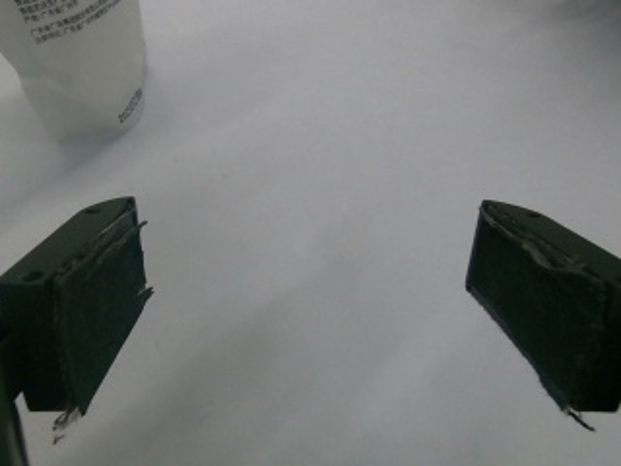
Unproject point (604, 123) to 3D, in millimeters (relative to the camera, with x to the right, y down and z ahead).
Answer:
(161, -60, 243)

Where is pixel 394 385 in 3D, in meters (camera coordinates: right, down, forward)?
(0.029, 0.052, 0.147)

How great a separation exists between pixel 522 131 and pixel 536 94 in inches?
1.41

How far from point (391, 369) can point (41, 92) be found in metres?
0.17

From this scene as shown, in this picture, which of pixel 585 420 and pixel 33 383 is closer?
pixel 33 383

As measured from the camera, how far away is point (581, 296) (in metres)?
0.07

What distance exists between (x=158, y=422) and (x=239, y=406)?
0.03 m

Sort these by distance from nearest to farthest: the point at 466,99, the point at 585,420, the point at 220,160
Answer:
the point at 585,420
the point at 220,160
the point at 466,99

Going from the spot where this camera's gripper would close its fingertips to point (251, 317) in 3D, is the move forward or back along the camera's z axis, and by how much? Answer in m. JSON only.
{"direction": "forward", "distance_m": 0.040}

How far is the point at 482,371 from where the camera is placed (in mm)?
154

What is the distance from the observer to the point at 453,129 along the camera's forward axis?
22.2 centimetres

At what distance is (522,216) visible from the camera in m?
0.09

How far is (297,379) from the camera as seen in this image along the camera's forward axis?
5.60 inches

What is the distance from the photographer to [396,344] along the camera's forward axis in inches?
6.10

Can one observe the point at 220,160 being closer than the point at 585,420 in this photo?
No

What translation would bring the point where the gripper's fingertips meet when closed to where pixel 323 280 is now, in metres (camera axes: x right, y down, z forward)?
(0.003, 0.016, 0.052)

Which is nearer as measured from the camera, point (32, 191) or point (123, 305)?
point (123, 305)

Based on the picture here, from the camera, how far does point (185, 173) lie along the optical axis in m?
0.18

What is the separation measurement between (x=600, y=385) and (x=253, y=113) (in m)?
0.18

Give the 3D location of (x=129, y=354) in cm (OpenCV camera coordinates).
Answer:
(-6.1, 4.1, 13.7)

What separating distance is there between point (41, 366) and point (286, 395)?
0.09m

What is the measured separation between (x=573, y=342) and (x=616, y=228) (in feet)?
0.53

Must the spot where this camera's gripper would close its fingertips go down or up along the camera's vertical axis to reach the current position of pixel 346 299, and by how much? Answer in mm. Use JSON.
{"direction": "down", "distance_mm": 23}

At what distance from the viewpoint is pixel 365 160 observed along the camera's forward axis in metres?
0.20

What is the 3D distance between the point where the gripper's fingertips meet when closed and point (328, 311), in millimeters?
53

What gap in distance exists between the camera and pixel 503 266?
0.289ft

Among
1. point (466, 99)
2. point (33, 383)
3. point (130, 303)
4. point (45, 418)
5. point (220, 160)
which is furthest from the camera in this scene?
point (466, 99)
